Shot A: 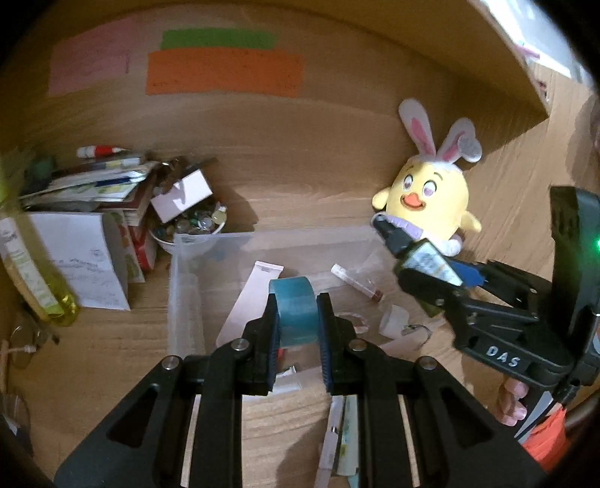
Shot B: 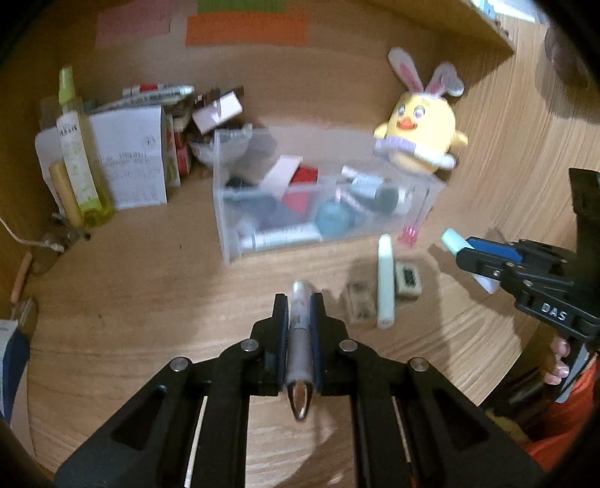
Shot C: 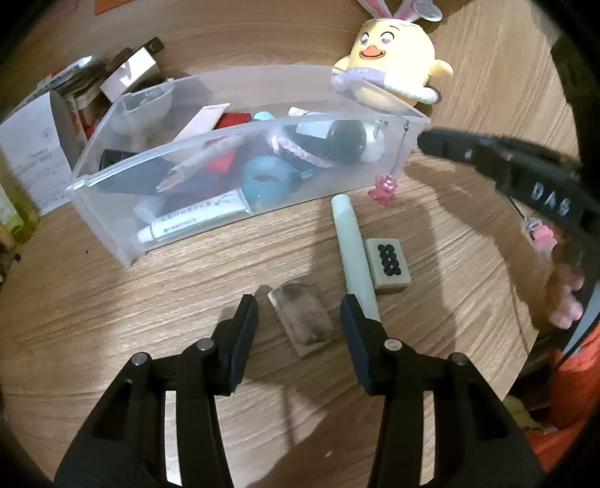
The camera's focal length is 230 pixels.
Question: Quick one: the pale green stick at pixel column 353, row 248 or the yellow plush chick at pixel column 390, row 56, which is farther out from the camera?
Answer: yellow plush chick

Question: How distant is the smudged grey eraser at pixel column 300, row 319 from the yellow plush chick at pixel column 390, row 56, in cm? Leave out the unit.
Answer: 35.4

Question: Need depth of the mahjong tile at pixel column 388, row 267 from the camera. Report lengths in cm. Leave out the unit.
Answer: 13.5

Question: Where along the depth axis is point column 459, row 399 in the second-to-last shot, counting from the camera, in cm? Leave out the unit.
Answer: 4.6

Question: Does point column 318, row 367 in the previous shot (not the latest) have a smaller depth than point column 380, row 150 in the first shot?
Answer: yes

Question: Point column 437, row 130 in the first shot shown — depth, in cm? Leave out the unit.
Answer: 36.0

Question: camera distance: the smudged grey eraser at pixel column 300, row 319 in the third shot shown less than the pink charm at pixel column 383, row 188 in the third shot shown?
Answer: yes

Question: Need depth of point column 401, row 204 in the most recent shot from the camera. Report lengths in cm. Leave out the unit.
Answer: 19.5

